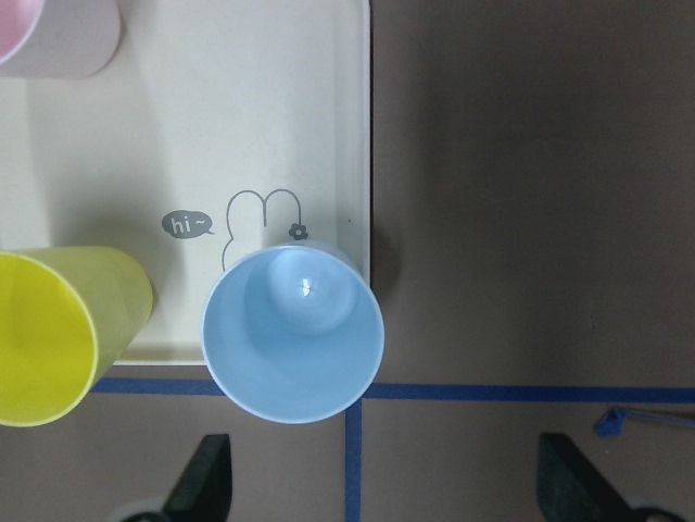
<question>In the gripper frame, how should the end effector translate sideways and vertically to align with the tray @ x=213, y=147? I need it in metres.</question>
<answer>Left: 0.089 metres, up: 0.107 metres.</answer>
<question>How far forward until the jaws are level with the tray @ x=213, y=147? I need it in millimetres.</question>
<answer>~129 millimetres.</answer>
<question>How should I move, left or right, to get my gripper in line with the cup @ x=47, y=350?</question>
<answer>Left.</answer>
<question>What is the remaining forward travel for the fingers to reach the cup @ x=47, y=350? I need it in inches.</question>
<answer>~3.9 inches.</answer>
